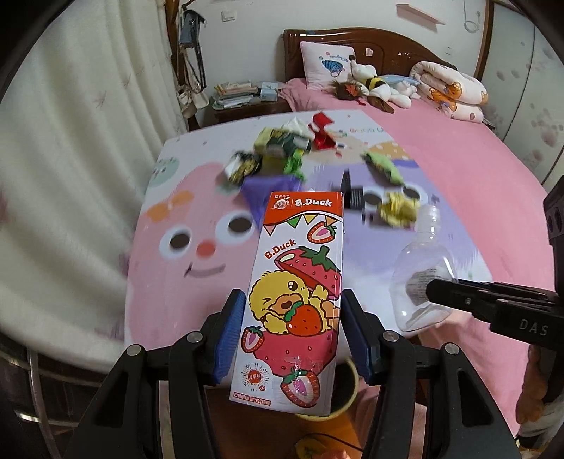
gripper aperture needed for the strawberry milk carton? Measure in centimeters. A rough figure will do. 5 centimeters.
What depth does the camera see the table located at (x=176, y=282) at? Measure in centimeters. A rough figure will do. 30 centimeters.
So how far away from us is the strawberry milk carton in this picture? Measure in centimeters. A rough figure will do. 11 centimeters.
